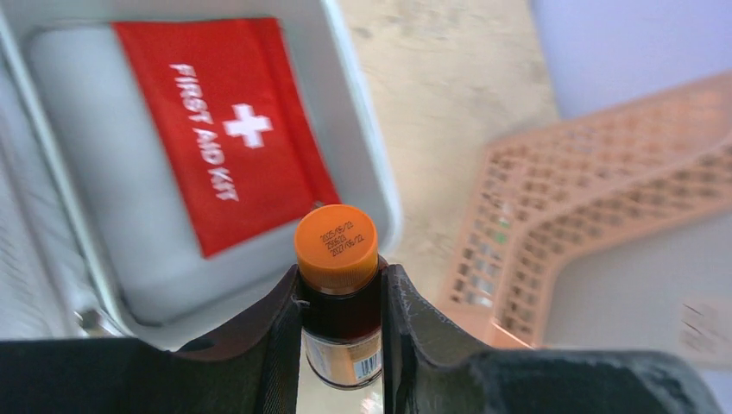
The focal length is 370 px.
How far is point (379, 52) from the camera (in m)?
0.446
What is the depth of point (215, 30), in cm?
31.1
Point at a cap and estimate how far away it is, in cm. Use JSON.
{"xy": [337, 237], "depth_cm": 12.0}
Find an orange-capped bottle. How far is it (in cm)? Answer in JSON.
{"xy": [342, 263], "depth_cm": 11.3}
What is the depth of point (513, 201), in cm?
44.5
